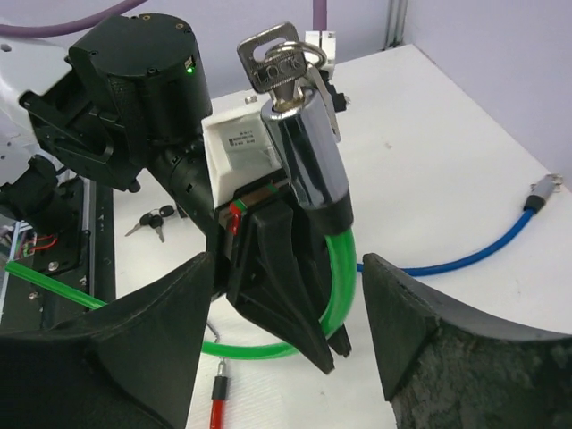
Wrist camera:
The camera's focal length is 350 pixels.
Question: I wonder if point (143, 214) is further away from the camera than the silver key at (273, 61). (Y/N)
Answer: Y

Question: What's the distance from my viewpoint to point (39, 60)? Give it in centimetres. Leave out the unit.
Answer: 24.1

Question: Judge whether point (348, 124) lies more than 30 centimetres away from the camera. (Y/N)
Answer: Y

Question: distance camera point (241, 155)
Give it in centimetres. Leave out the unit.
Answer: 17.0

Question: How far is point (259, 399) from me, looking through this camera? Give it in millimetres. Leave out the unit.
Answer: 408

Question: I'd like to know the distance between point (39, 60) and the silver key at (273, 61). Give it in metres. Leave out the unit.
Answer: 0.217

